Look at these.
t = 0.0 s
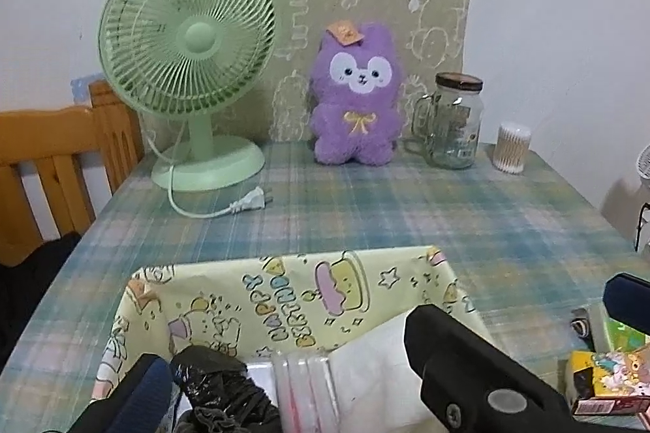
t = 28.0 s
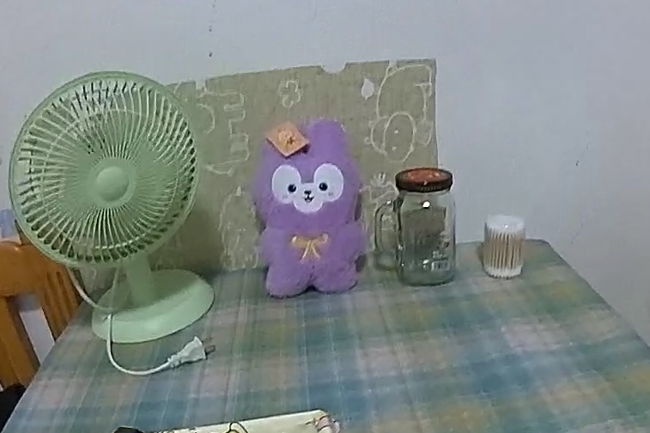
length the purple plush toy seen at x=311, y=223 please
21.8 centimeters

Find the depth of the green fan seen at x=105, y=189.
47.8 centimeters

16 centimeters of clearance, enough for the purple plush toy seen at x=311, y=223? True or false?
true

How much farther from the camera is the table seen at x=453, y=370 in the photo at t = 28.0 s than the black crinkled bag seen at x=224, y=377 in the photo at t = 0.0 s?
28.8 centimeters

